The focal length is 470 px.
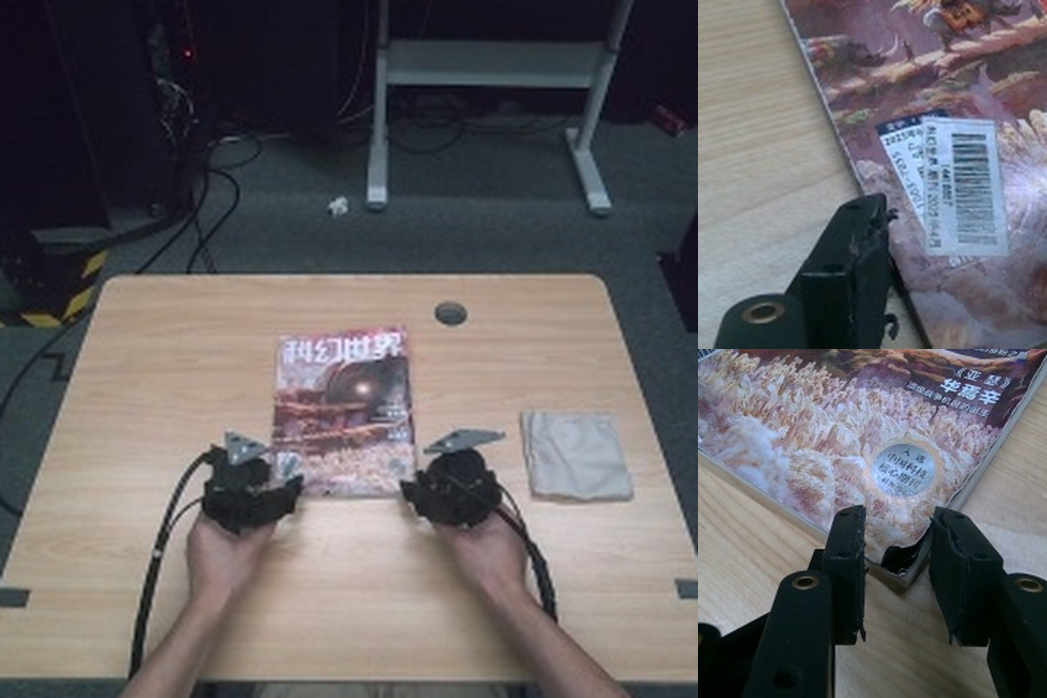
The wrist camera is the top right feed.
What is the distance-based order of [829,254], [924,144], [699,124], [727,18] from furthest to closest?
[727,18] → [699,124] → [924,144] → [829,254]

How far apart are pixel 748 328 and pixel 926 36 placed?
104mm

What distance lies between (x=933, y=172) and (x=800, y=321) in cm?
5.1

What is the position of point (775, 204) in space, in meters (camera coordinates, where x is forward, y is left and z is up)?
(0.120, 0.023, -0.008)

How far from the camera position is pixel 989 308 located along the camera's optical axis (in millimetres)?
89

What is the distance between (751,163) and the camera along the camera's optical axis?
0.413 feet

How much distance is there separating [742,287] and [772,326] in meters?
0.046

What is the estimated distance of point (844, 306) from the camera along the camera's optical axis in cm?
7.2

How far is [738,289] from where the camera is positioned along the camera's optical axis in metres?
0.108

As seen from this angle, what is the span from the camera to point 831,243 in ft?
0.262

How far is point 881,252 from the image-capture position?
8.7 cm

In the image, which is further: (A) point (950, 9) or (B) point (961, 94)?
(A) point (950, 9)

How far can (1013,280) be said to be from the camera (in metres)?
0.092

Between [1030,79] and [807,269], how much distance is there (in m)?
0.087

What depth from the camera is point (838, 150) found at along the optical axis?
12.0 cm

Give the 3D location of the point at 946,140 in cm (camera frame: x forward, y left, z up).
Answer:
(11.3, -1.8, 0.8)

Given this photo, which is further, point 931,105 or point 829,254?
point 931,105

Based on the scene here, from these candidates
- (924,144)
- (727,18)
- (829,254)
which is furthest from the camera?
(727,18)

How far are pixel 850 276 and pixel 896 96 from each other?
2.48 inches

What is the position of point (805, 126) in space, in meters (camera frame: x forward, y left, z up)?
(0.132, 0.017, 0.013)

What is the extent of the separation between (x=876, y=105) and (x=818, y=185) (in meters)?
0.025

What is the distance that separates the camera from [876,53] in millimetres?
137

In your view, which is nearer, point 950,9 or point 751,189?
point 751,189
